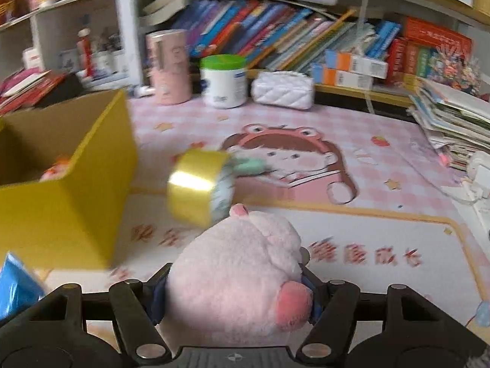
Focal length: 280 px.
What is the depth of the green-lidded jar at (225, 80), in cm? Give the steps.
Physical size ≈ 9.3 cm
Opposite edges: (201, 82), (247, 80)
Apparent size = √((247 − 201)² + (82 − 80)²) = 46 px
Depth = focal length × physical size ÷ apparent size = 280 × 9.3 ÷ 46 = 56.6 cm
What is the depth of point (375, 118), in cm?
55.9
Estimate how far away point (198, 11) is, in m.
0.588
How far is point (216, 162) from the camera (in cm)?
26.9
